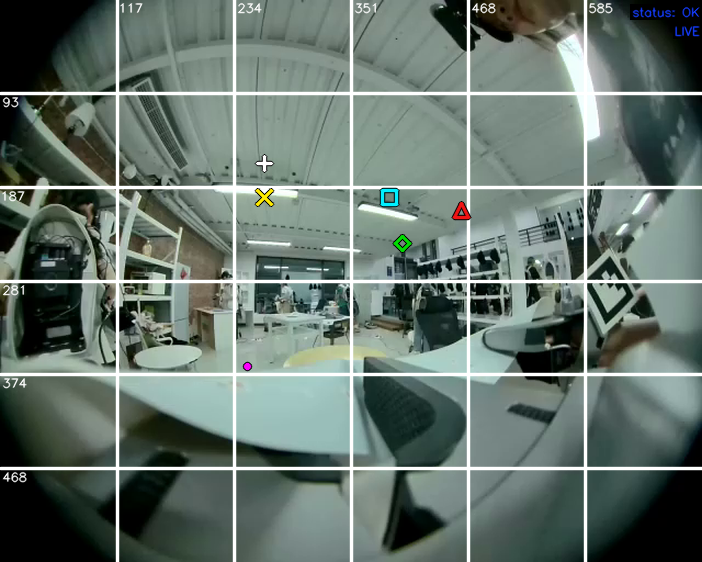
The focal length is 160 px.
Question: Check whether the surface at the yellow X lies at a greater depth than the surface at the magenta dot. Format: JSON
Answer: {"answer": true}

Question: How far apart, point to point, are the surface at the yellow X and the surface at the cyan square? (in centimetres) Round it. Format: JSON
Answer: {"answer_cm": 233}

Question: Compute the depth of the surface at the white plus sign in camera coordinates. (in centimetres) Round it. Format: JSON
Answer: {"answer_cm": 186}

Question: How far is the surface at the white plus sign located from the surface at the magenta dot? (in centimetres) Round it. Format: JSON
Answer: {"answer_cm": 303}

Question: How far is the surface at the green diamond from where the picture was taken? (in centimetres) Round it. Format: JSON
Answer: {"answer_cm": 530}

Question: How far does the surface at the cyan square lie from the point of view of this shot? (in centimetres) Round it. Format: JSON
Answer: {"answer_cm": 283}

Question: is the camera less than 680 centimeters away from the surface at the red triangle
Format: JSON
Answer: {"answer": true}

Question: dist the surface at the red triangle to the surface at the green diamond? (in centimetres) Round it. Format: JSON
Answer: {"answer_cm": 238}

